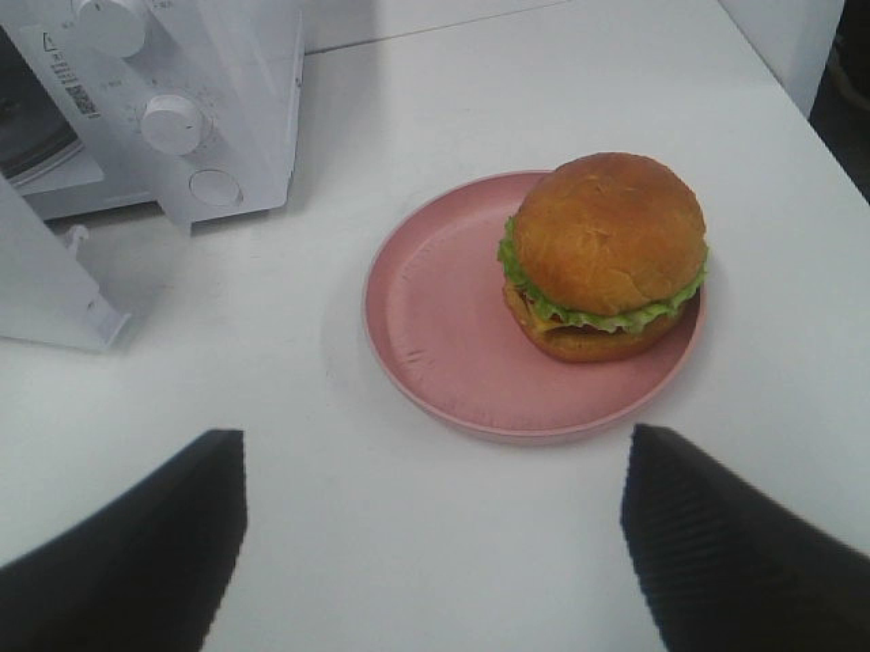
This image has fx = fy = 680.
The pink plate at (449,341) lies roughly 30.8 cm from the fingertips.
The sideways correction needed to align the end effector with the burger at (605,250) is 9.2 cm to the right.
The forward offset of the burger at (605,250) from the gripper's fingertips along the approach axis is 23.2 cm.
